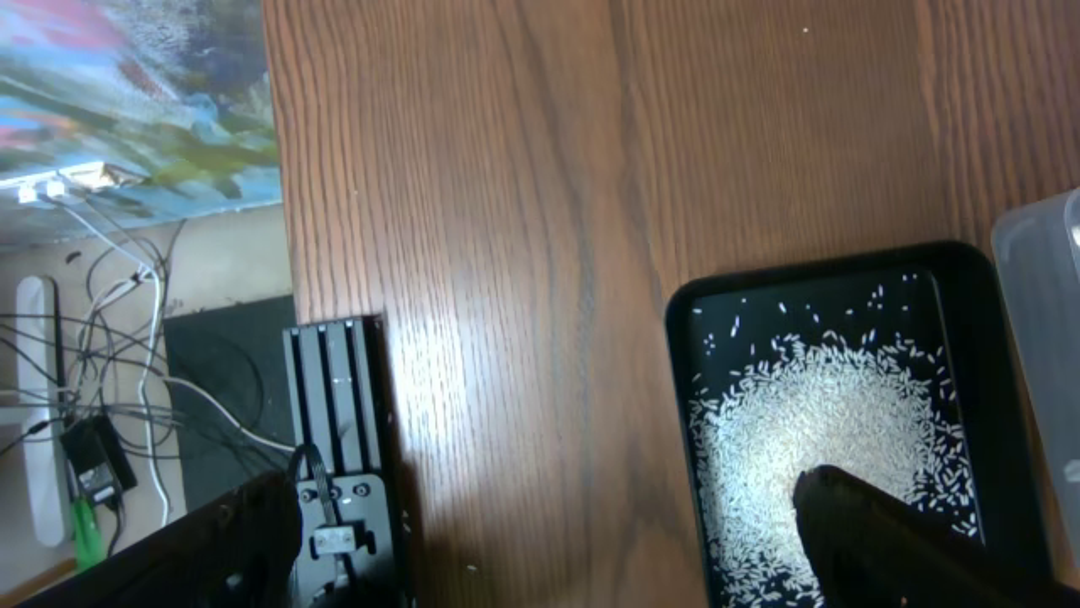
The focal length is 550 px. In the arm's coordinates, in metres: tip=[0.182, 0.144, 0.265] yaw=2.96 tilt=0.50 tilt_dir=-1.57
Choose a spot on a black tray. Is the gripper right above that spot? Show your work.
Black tray: at (962, 320)
Where the gripper would land: (583, 370)
Gap right in the image ≈ 0.229 m
Gap up in the image ≈ 0.035 m
Image right, in the arm's axes = (cos(yaw), sin(yaw)) = (cos(2.96), sin(2.96)) = (-0.984, 0.181)
Image up, in the arm's axes = (-sin(yaw), cos(yaw)) = (-0.181, -0.984)
Move = gap right × image right + gap up × image up = 0.229 × (-0.984, 0.181) + 0.035 × (-0.181, -0.984) = (-0.232, 0.007) m
New position = tip + move = (0.182, 0.144) + (-0.232, 0.007) = (-0.050, 0.151) m
Distance to move = √((-0.232)² + 0.007²) = 0.232 m
Lined up (within 0.02 m)? 0.232 ≥ 0.02, so no
